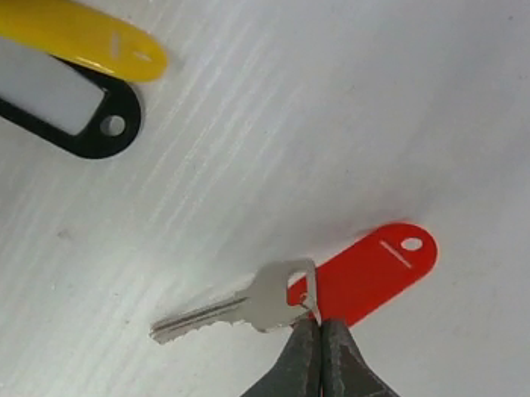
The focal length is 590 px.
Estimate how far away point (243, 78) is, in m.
0.150
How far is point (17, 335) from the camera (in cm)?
16.6
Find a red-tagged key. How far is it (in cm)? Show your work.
Location: (395, 256)
Edges: (319, 307), (429, 233)
Size in pixels = √((429 - 319)² + (307 - 233)²) = 133 px
True size ≈ 4.0 cm
Depth = focal length · true size / size in pixels = 590 · 4.0 / 133 = 17.7 cm
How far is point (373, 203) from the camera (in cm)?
17.2
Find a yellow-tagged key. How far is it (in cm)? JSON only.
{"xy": [32, 17], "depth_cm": 12.5}
